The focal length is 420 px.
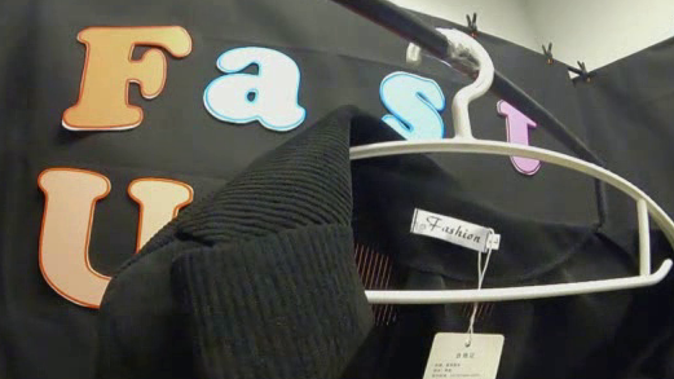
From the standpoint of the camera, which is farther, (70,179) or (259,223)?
(70,179)

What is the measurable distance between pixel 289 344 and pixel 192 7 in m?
1.089

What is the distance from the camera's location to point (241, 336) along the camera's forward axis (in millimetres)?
95

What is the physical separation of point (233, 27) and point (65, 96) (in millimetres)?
470

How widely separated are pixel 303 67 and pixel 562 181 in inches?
31.31

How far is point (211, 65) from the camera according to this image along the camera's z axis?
92.9 centimetres

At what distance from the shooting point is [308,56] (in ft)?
3.388

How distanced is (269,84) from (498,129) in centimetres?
62.6

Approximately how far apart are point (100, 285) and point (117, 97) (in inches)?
19.05

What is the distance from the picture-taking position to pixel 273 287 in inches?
4.08

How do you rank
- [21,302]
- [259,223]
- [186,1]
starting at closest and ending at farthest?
[259,223] → [21,302] → [186,1]

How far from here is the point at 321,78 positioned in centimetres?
103.1

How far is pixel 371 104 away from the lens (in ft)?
3.454

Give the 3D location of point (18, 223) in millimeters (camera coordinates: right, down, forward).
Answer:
(-690, 89, 710)

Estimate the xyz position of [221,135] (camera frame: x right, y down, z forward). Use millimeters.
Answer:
(-259, -141, 905)

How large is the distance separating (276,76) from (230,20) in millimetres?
223

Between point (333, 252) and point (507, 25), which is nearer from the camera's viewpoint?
point (333, 252)

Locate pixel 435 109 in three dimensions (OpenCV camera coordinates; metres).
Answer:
(0.278, -0.247, 1.107)

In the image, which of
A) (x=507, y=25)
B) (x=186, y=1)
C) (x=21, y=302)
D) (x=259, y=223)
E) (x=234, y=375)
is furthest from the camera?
(x=507, y=25)

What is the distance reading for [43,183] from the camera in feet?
2.404

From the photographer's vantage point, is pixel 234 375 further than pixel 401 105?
No

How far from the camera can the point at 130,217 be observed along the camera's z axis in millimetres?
795

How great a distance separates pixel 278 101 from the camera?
38.27 inches
